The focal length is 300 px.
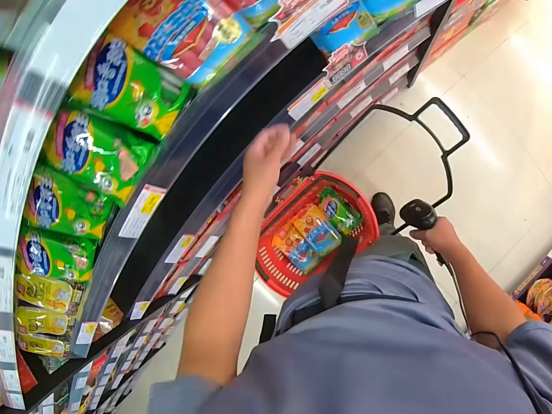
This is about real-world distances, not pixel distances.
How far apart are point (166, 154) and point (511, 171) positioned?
1506mm

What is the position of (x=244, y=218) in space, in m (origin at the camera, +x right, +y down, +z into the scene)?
(-0.045, 0.016, 0.427)

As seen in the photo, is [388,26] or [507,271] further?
[507,271]

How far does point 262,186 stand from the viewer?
0.449m

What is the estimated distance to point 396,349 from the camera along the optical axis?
0.829ft

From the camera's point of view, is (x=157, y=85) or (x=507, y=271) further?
(x=507, y=271)

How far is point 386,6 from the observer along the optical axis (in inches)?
17.57

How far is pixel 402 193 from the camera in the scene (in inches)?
47.75

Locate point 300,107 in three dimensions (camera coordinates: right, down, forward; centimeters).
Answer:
(4.1, -19.7, 56.2)

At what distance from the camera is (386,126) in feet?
3.900

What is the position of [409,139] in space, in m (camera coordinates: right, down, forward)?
(0.560, -0.303, 1.160)

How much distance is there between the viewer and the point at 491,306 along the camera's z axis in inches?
13.08

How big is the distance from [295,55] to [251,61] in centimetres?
27.2

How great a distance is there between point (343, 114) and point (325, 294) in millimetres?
669

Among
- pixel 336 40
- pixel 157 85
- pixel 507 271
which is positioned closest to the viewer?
pixel 157 85

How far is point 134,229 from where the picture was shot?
0.408 metres

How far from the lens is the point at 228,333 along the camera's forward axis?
1.213 ft

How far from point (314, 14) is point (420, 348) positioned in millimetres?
397

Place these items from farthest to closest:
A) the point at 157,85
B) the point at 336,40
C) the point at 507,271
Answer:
the point at 507,271, the point at 336,40, the point at 157,85

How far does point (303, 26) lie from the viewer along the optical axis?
0.313 m

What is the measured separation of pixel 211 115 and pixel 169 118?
0.053 meters

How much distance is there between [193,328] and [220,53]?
331 mm
